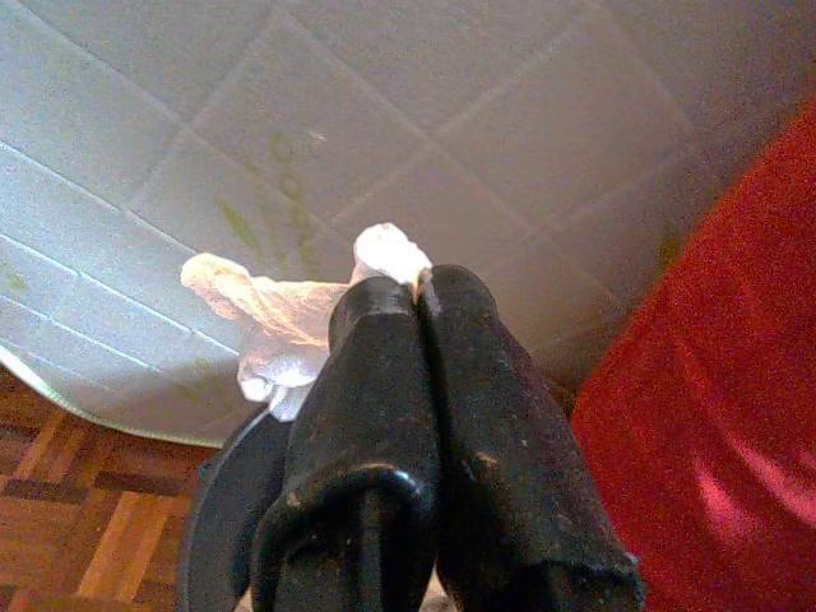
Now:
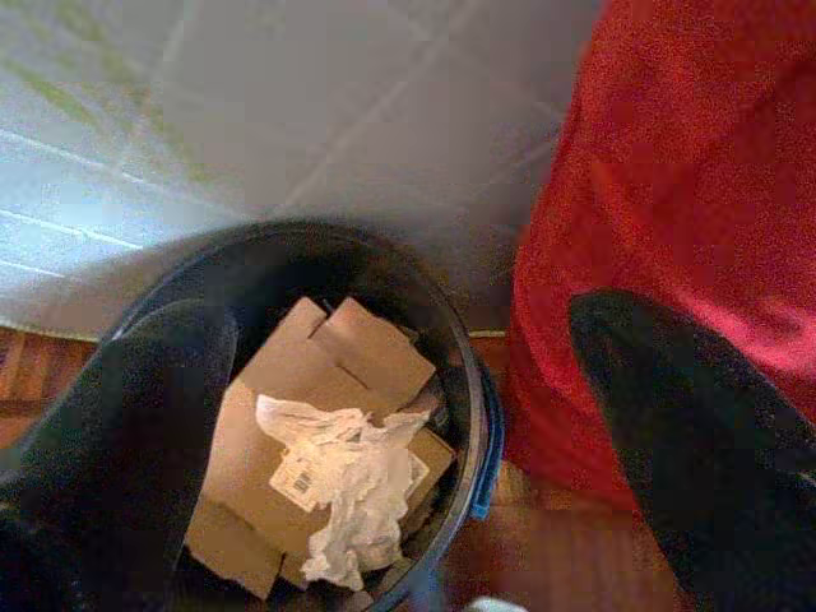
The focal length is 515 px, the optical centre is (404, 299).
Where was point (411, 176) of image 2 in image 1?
hidden
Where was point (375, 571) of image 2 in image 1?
out of view
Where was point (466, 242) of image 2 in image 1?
hidden
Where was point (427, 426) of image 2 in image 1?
hidden
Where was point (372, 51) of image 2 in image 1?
[489, 238]
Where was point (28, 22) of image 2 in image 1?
[258, 179]
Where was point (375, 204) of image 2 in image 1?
hidden
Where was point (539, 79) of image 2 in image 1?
[608, 279]
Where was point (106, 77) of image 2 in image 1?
[287, 221]
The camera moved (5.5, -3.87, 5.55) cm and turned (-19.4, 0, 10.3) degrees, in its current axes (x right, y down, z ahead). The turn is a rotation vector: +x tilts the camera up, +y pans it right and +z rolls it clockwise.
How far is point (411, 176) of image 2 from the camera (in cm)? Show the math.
Match in image 1: hidden, so can't triangulate
Estimated depth ≈ 36.9 cm
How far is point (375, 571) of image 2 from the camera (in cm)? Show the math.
Match in image 1: out of view, so can't triangulate
Estimated depth ≈ 39.4 cm
